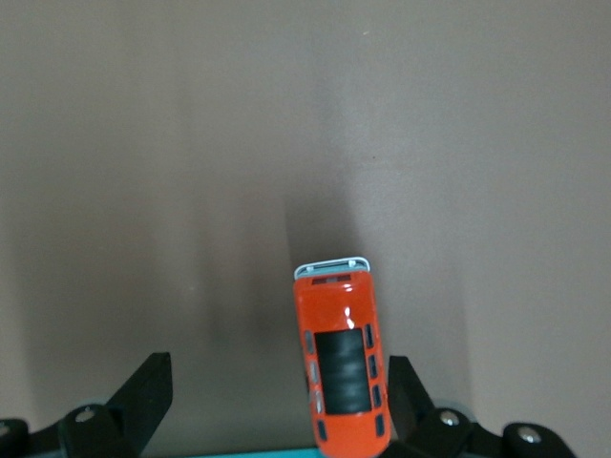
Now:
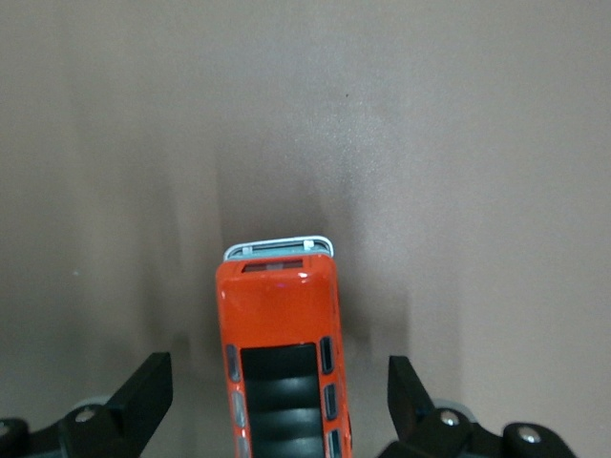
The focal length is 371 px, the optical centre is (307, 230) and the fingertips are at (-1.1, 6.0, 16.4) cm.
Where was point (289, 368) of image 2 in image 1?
[345, 344]
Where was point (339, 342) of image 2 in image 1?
[376, 327]
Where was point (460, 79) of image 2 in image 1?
[455, 141]
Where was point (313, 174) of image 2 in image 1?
[352, 213]
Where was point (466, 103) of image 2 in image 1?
[460, 157]
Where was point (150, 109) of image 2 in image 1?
[234, 175]
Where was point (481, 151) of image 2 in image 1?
[474, 190]
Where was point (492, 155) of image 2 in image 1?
[482, 193]
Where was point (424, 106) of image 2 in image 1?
[429, 161]
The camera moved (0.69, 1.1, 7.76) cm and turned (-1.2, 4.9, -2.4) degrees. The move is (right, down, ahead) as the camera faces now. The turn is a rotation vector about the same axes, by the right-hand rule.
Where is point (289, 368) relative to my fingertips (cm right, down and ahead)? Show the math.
Same point in image 1: (345, 344)
Lens distortion: small
Corrected for the turn = (345, 344) rotated by (1.2, -4.9, 2.4) degrees = (308, 336)
Disparity in y = 336 - 368 = -32 px
Pixels from centre = 336 - 230 = 106 px
Depth = (focal length × move down - pixels from centre × move ahead) / disparity = (371 × 1.1 - 106 × 7.76) / (-32) = (408.1 - 822.56) / (-32) = -414.46 / (-32) = 13.0 cm
Right of the camera = (x - centre x) × depth / focal length = (289 - 307) × 13.0 / 371 = -0.6 cm
Down from the camera = (y - centre y) × depth / focal length = (368 - 230) × 13.0 / 371 = 4.8 cm
Offset = (right, down, depth) - fingertips = (-0.6, 4.8, 13.0) - (-1.1, 6.0, 16.4) = (0.5, -1.2, -3.4) cm
Between the fingers? maybe
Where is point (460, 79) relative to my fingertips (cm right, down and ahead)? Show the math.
Same point in image 1: (455, 141)
Lens distortion: small
Corrected for the turn = (455, 141) rotated by (1.2, -4.9, 2.4) degrees = (424, 141)
Disparity in y = 141 - 79 = 62 px
Pixels from centre = 141 - 230 = -89 px
Depth = (focal length × move down - pixels from centre × move ahead) / disparity = (371 × 1.1 - (-89) × 7.76) / 62 = (408.1 - (-690.64)) / 62 = 1098.74 / 62 = 17.7 cm
Right of the camera = (x - centre x) × depth / focal length = (460 - 307) × 17.7 / 371 = 7.3 cm
Down from the camera = (y - centre y) × depth / focal length = (79 - 230) × 17.7 / 371 = -7.2 cm
Offset = (right, down, depth) - fingertips = (7.3, -7.2, 17.7) - (-1.1, 6.0, 16.4) = (8.4, -13.2, 1.3) cm
Between the fingers? no
